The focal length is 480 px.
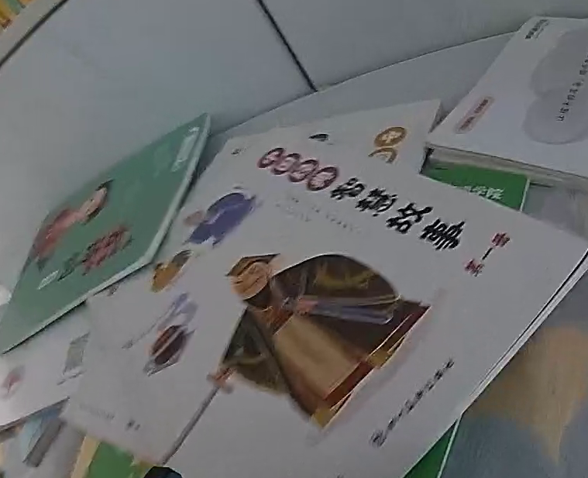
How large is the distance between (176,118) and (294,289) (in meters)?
0.237

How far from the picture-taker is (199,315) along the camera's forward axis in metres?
0.218

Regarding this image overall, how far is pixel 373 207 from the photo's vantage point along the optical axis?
208 millimetres

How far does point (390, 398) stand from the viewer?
141 millimetres

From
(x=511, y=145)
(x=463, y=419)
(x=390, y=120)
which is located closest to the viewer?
(x=463, y=419)

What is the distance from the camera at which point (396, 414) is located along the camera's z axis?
0.448 feet

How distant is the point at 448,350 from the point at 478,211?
6.1 centimetres

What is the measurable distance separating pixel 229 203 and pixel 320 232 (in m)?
0.080

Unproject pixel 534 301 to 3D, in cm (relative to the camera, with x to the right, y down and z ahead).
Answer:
(7.6, 1.8, 13.8)

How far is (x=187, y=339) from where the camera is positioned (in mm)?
212

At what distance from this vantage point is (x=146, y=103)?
364 millimetres

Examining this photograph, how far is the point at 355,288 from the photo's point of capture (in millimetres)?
180

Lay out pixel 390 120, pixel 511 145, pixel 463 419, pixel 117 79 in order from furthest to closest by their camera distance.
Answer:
pixel 117 79, pixel 390 120, pixel 511 145, pixel 463 419

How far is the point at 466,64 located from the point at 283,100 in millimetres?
140

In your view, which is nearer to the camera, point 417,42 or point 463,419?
point 463,419

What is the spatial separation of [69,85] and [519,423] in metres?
0.383

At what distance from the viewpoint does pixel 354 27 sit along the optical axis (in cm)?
30.6

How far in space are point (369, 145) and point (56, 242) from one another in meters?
0.291

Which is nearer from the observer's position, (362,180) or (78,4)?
(362,180)

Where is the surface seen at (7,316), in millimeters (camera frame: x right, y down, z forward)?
(-264, 54, 377)

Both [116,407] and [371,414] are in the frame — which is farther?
[116,407]

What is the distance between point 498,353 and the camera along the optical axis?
0.132m

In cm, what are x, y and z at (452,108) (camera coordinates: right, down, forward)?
(8.3, -7.4, 24.7)
